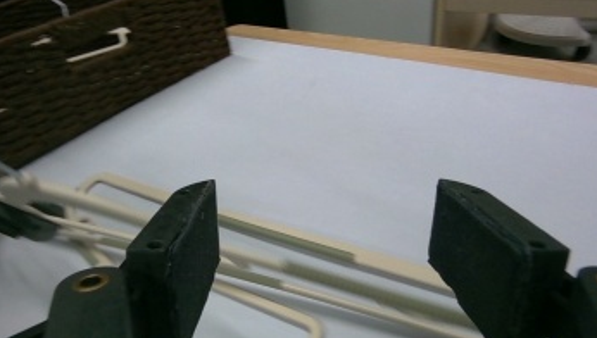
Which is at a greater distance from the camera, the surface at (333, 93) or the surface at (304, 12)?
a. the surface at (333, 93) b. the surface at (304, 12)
b.
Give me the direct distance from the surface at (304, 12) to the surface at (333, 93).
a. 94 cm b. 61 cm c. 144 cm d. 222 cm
c.
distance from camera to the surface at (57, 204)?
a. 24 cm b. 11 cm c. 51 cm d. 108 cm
a.
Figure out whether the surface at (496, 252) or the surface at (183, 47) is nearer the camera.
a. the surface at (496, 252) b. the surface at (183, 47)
a.
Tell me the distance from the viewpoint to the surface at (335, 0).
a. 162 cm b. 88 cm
a.
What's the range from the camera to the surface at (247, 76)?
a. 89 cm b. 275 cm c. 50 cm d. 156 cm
c.
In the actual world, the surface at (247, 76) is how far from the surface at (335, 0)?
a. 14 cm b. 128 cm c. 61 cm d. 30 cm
b.
